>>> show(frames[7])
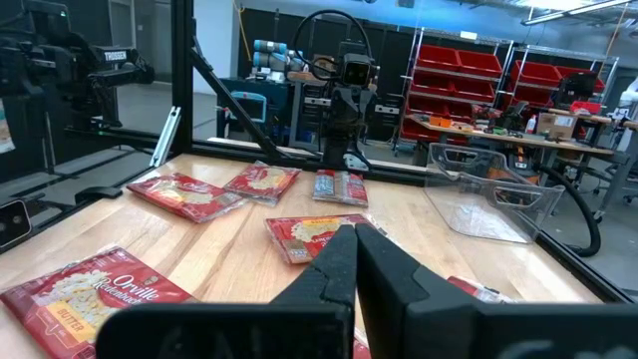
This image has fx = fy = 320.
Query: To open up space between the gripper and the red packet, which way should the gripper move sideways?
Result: right
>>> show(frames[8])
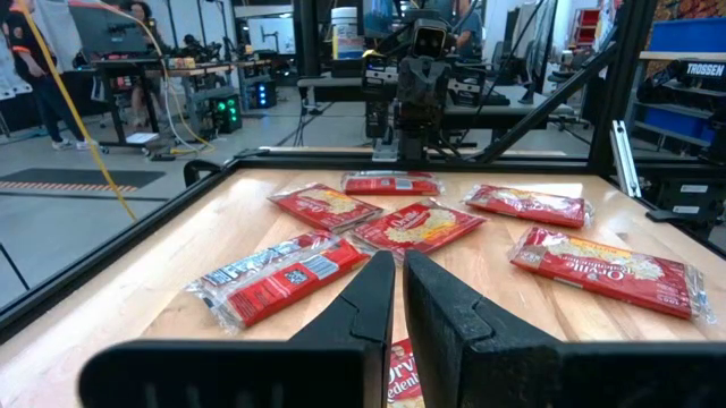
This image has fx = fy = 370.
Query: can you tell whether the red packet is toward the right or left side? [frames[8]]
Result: right
